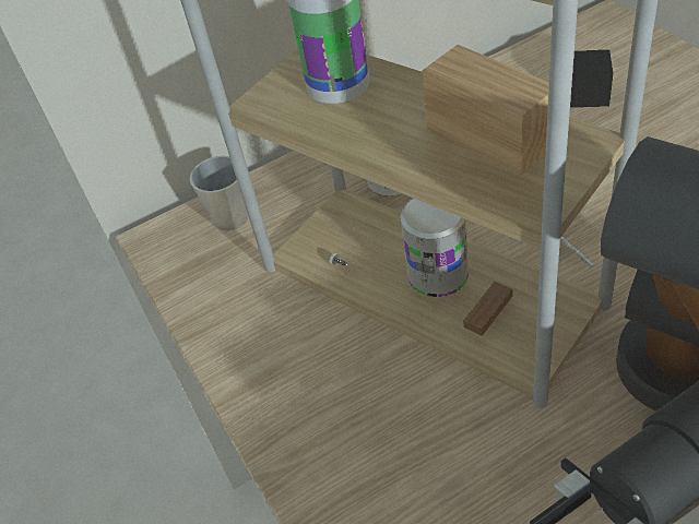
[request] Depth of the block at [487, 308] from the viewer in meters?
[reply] 0.962
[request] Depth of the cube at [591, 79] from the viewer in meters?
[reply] 1.187
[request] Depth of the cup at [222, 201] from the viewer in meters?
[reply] 1.099
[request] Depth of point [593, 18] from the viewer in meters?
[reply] 1.373
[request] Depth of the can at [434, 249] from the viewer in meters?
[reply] 0.933
